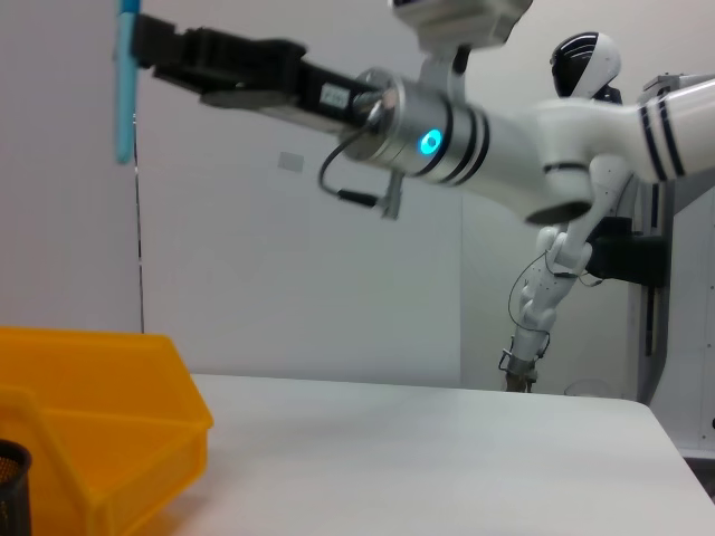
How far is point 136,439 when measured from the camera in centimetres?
48.4

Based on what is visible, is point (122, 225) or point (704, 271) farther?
point (704, 271)

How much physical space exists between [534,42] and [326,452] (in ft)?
6.978

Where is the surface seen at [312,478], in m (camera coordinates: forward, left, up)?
(0.537, 0.030, -0.163)

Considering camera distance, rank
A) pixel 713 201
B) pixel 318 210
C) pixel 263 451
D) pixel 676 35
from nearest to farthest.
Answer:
pixel 263 451 → pixel 318 210 → pixel 713 201 → pixel 676 35

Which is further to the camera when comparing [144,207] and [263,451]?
[144,207]

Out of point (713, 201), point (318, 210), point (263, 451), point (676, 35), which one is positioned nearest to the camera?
point (263, 451)

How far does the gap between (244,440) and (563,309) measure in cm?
192.0

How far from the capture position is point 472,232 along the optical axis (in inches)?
99.14

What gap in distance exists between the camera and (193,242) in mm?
842

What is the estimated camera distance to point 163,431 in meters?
0.480

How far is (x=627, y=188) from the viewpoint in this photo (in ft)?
6.001

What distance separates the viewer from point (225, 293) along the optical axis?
2.758 ft

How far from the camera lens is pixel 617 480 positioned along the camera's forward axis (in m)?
0.532

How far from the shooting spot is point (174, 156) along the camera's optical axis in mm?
834

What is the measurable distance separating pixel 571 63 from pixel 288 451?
1637 mm

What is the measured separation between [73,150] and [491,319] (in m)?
1.955

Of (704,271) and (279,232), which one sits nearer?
(279,232)

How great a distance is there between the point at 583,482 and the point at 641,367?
1499mm

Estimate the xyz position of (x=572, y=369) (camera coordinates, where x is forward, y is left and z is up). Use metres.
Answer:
(2.363, -0.767, -0.339)

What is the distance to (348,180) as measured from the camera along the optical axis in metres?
0.798

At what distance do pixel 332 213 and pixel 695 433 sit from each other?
4.822ft

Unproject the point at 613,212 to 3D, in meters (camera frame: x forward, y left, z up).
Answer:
(1.842, -0.708, 0.157)
